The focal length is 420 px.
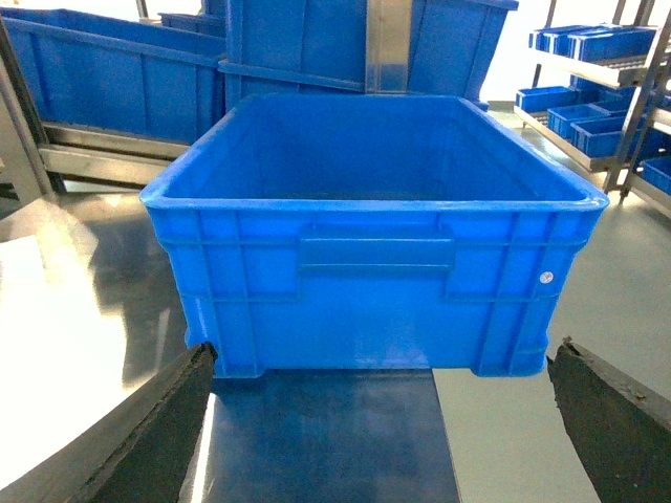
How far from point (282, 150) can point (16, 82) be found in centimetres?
45.1

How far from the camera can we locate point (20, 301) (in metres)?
0.474

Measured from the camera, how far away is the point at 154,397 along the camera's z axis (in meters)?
0.080

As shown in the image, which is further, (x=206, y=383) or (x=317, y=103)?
(x=317, y=103)

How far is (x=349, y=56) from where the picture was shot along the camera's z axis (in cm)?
70.2

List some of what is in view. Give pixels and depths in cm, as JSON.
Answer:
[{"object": "steel table", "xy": [316, 441], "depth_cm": 32.5}, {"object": "large blue crate", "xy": [377, 272], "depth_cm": 31.1}]

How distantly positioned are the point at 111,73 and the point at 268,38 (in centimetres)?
32.5

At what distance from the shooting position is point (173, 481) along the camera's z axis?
8.5 cm

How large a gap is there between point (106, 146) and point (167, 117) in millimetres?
128

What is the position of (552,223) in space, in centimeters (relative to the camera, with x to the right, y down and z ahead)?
(14.8, -2.6, 29.4)

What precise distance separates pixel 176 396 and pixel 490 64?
77.6 cm

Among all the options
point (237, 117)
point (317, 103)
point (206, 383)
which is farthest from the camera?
point (317, 103)

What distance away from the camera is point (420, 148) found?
0.675 metres

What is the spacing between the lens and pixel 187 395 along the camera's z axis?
8.8cm

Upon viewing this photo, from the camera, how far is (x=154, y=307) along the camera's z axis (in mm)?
467

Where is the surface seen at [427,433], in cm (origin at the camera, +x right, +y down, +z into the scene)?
(6.9, 13.9, 33.6)

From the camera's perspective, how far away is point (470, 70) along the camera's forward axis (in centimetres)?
71.3

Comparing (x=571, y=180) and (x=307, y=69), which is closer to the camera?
(x=571, y=180)
